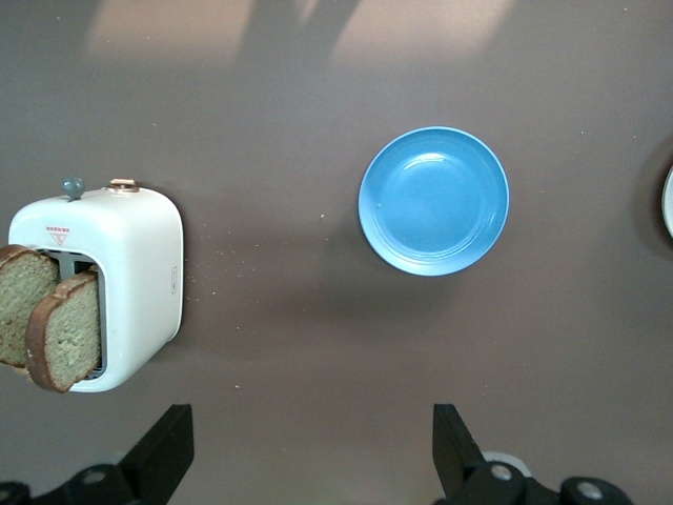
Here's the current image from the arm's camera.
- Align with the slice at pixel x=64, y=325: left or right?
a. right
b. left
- b.
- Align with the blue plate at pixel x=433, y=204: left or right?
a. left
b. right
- b.
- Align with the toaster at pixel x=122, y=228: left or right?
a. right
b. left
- b.
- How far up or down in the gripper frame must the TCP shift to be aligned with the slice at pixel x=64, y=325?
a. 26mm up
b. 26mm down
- b.
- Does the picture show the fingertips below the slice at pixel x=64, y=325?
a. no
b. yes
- b.
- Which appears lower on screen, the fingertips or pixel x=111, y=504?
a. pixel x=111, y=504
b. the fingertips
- a.
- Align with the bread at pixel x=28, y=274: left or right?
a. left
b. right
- a.
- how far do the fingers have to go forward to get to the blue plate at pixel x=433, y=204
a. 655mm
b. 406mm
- b.
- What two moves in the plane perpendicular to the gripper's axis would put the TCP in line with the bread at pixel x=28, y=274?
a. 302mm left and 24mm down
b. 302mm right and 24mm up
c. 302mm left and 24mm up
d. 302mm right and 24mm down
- c.
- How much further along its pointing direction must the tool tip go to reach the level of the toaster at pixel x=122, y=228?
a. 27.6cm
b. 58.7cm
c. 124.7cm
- a.
